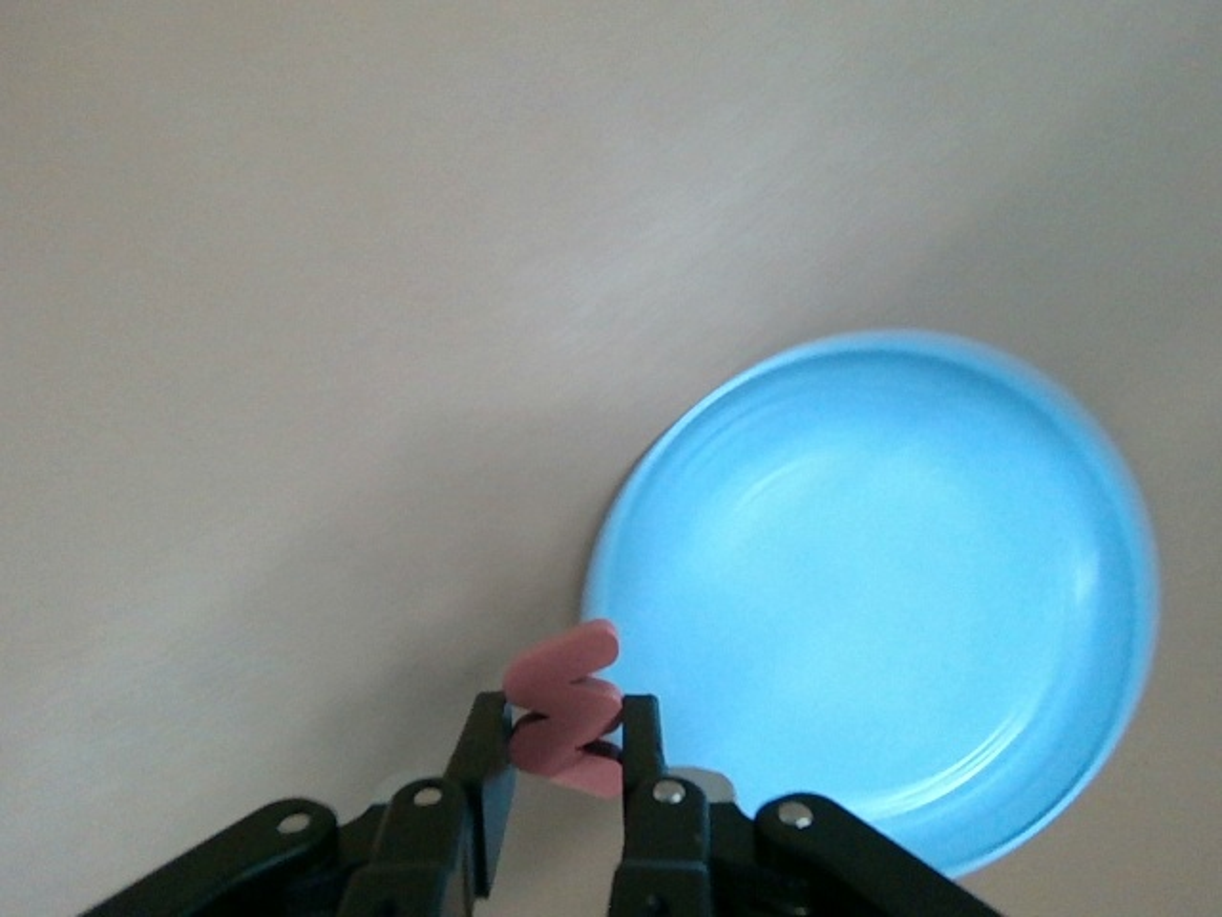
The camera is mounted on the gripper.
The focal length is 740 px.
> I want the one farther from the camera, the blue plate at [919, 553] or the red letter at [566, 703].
the blue plate
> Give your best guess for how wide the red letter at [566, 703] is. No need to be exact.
~2 cm
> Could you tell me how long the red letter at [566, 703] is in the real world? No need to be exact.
~3 cm
